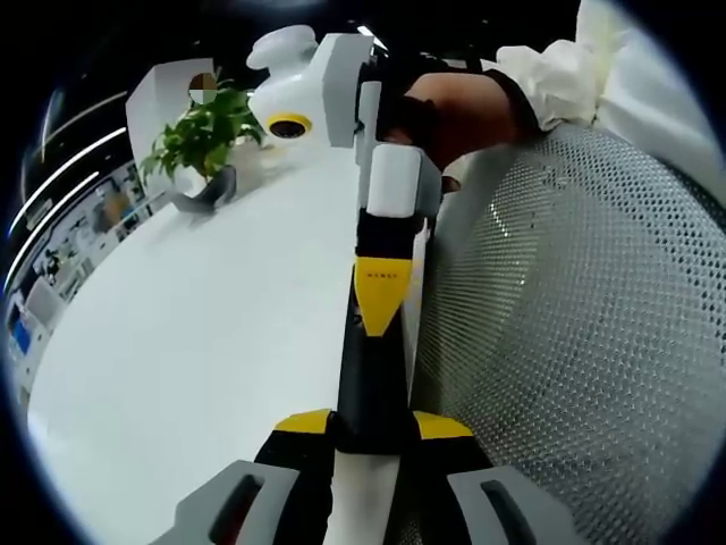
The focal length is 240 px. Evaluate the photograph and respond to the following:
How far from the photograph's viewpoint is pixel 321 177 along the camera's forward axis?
0.48 meters

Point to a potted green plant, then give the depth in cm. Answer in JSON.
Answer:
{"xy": [205, 136], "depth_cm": 36.0}

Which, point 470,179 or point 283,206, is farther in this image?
point 283,206

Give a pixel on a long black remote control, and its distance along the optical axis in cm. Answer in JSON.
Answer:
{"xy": [372, 386], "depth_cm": 11.5}

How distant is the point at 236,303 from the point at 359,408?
0.16m

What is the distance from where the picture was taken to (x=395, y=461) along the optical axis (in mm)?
101

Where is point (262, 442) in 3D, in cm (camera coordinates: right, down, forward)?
(-6.8, 8.9, 11.2)

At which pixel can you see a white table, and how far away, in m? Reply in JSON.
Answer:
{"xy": [205, 342], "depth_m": 0.170}

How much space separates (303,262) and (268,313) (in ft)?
0.23

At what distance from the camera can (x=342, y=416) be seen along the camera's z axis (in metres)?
0.11

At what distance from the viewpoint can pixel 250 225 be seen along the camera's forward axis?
332 mm

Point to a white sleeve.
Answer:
[555, 69]

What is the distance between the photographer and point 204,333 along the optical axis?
17.7cm

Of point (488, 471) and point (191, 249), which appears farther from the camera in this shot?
point (191, 249)

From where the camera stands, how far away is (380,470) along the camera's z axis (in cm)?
9.9

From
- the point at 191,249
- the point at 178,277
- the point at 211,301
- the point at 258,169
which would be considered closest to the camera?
the point at 211,301

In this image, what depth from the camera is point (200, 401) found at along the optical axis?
0.13 m

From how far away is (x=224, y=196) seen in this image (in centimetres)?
44.8

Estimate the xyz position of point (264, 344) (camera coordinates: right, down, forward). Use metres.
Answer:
(-0.084, 0.039, 0.166)

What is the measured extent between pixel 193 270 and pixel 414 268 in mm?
288

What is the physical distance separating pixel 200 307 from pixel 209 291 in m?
0.03
